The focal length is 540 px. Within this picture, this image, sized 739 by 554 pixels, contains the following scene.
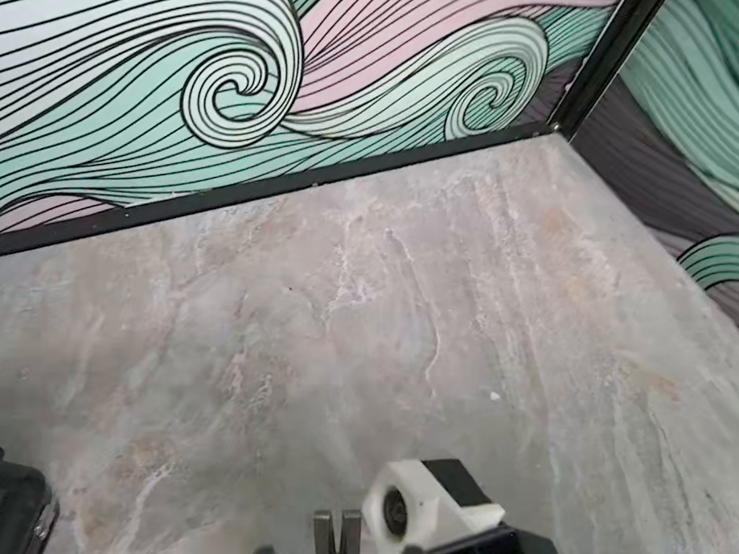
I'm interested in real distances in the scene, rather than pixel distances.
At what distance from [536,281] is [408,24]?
269 mm

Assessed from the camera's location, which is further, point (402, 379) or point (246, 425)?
point (402, 379)

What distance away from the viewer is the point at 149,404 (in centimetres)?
38.1

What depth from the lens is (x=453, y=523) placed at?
0.236 m

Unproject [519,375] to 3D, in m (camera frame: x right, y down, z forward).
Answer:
(0.130, 0.080, 0.487)

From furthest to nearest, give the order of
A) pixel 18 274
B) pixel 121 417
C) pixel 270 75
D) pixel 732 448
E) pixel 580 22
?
pixel 580 22, pixel 732 448, pixel 270 75, pixel 18 274, pixel 121 417

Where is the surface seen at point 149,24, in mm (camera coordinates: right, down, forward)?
(-164, -175, 386)

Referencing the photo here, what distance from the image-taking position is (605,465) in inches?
18.19

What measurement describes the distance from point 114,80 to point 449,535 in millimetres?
377

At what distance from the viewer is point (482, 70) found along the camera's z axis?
627mm

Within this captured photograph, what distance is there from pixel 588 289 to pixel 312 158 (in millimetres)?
317

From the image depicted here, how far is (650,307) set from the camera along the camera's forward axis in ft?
1.919

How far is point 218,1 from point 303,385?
0.931ft

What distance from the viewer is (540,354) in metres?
0.506

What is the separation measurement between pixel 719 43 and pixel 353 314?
1.628 feet

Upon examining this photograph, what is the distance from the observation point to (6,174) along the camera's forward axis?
412 millimetres

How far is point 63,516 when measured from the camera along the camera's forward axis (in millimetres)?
328

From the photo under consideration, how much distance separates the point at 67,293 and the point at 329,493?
9.72 inches

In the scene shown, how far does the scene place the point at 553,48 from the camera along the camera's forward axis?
67.1cm

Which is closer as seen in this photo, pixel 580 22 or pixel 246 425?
pixel 246 425

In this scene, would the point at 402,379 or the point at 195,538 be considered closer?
the point at 195,538

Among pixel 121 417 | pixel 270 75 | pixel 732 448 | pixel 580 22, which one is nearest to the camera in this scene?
pixel 121 417

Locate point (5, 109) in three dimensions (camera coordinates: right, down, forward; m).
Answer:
(-0.266, -0.114, 0.376)
